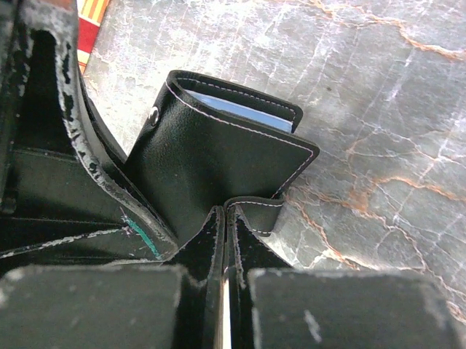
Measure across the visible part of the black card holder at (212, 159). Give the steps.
True size ~ 7.9 cm
Edge pixels: (179, 244), (254, 90)
Size in the image = sqrt((254 - 179)**2 + (244 - 90)**2) = 171 px
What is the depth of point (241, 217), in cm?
12.5
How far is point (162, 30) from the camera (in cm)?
22.9
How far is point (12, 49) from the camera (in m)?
0.057
